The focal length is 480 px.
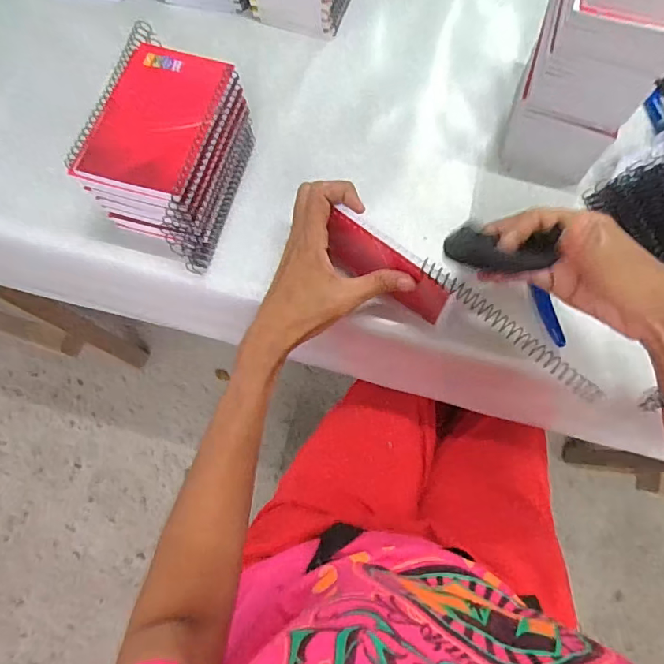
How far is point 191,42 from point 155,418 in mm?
835

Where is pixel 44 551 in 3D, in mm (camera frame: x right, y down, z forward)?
(-593, 453, 998)

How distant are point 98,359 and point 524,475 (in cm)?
95.4

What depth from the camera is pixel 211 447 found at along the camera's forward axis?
0.345 m

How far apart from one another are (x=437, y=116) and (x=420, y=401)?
32.4 centimetres

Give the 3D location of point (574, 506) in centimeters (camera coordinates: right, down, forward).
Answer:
(55.5, 40.0, 110.6)

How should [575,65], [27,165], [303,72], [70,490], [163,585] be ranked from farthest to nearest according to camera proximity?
[70,490] > [303,72] > [27,165] > [575,65] > [163,585]

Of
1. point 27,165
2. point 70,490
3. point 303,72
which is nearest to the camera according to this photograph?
point 27,165

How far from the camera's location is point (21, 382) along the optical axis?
3.560 ft

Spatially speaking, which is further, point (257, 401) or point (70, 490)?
point (70, 490)

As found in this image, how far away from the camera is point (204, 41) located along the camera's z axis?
19.49 inches

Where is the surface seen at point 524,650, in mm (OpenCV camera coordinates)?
(104, 173, 262)

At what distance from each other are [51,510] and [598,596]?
3.880 ft

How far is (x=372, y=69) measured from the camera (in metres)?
0.503

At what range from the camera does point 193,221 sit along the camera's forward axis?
0.379 meters

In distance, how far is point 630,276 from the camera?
1.019ft

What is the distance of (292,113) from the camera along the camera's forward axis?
47.8cm

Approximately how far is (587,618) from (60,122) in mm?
1277

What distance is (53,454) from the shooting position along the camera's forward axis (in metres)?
1.057

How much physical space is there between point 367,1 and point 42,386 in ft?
3.337

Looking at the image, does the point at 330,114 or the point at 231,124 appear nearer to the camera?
the point at 231,124

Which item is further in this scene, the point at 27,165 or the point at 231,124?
the point at 27,165

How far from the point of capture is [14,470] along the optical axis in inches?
40.72
